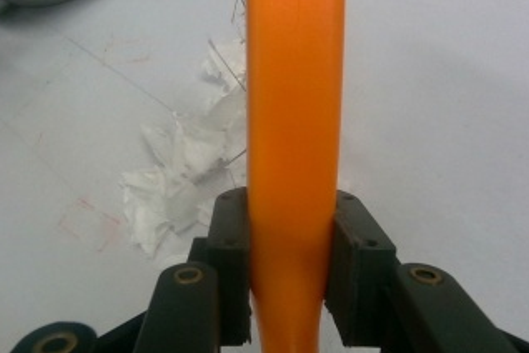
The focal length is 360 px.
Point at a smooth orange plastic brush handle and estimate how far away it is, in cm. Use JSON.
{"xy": [295, 27], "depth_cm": 7.7}
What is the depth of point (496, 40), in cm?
23.8
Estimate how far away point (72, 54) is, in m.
0.317
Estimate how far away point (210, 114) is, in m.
0.259
